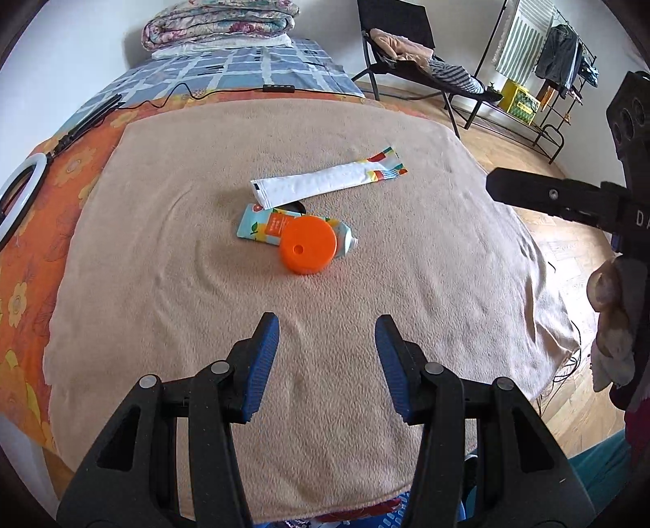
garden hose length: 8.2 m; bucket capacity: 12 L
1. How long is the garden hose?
8.2 m
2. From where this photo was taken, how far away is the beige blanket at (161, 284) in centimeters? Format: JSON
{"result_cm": 17.5}
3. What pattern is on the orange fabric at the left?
Flowers
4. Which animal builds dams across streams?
The beaver
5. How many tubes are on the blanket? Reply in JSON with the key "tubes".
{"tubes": 2}
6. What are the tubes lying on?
They are lying on a beige blanket.
